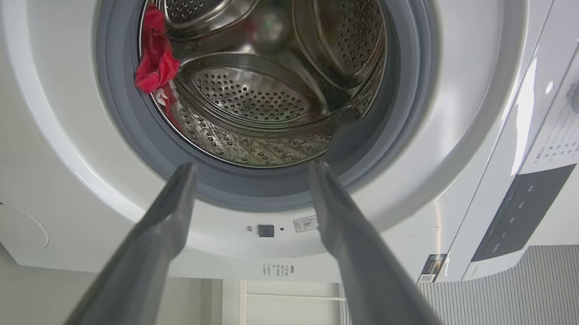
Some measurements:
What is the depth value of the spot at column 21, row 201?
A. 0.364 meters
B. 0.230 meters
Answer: A. 0.364 meters
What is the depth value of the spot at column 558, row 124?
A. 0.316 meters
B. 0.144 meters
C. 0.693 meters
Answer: A. 0.316 meters
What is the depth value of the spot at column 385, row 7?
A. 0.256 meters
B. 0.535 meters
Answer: A. 0.256 meters
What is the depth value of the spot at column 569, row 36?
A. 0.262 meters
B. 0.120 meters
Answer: A. 0.262 meters
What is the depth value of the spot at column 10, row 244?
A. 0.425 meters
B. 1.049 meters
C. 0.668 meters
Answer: A. 0.425 meters
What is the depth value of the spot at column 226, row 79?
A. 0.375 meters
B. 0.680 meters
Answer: B. 0.680 meters
